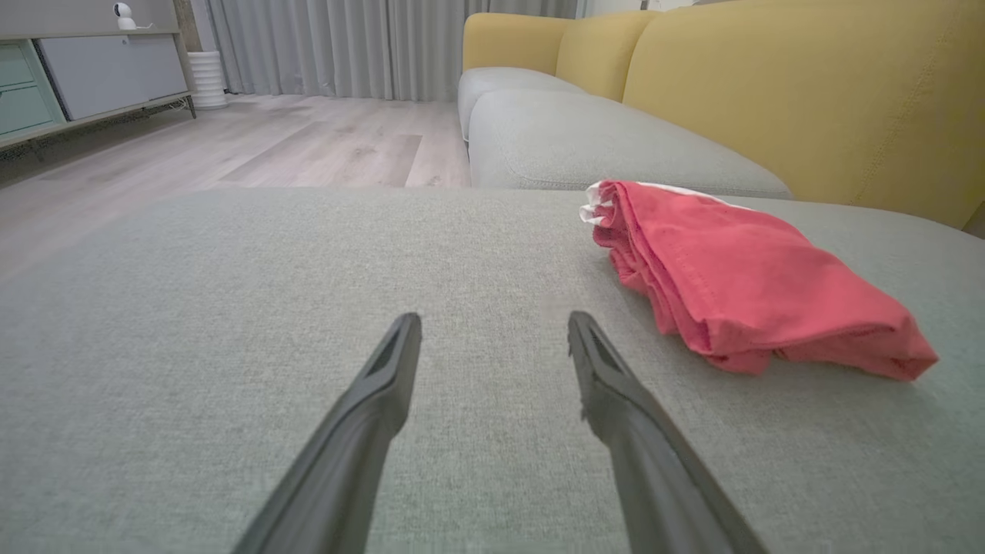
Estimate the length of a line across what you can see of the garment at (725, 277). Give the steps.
Real size ~ 19.7 cm
Edges: (590, 193), (882, 376)
Apparent size = sqrt((882 - 590)**2 + (376 - 193)**2) = 345 px
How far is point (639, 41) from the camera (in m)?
1.41
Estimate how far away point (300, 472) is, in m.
0.06
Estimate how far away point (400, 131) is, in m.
2.30
